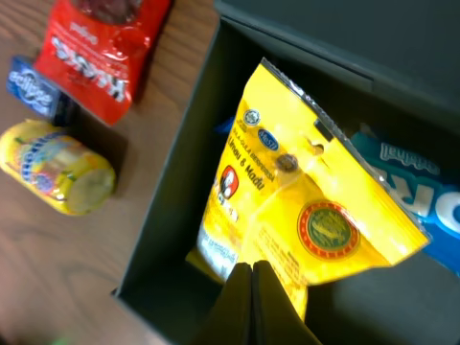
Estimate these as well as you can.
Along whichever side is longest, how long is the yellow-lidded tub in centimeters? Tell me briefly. It's about 10.1 cm long.
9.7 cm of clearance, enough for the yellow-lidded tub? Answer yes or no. yes
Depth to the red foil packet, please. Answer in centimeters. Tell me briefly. The depth is 23.8 cm.
